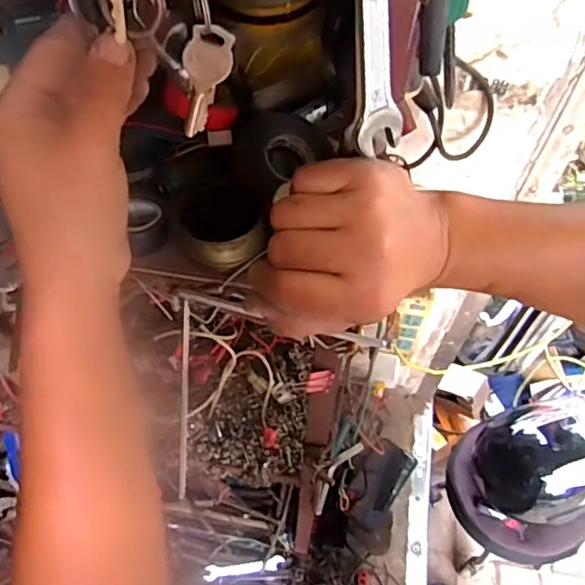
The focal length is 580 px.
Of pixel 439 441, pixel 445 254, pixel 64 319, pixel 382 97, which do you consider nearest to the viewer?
pixel 382 97

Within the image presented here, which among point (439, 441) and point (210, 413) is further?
point (439, 441)

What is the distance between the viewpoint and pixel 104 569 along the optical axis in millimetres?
294

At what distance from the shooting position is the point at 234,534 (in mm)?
1025

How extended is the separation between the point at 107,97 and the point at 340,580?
1.000 metres

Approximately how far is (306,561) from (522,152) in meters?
0.779

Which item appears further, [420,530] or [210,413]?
[420,530]

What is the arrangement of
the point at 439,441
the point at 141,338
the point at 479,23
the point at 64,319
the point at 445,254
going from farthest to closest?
the point at 439,441 > the point at 141,338 > the point at 479,23 > the point at 445,254 > the point at 64,319

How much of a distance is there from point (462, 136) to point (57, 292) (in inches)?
23.86

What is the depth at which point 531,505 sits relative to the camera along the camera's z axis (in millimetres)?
1149

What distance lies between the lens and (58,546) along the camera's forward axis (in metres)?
0.283

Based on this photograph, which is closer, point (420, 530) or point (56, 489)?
point (56, 489)

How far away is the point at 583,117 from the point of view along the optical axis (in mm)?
715

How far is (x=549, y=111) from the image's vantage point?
0.709 metres

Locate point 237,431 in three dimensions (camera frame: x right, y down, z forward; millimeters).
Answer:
(-75, 190, 780)

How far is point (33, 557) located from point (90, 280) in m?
0.141

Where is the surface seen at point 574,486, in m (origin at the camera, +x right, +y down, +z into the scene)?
(0.531, 0.367, 1.109)

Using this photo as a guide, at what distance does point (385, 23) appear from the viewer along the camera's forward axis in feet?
0.782

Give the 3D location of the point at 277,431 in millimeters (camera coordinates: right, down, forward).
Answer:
(-21, 189, 780)

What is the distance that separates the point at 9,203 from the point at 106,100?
0.066 metres

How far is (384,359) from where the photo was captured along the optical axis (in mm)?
1074

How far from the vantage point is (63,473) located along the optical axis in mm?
286
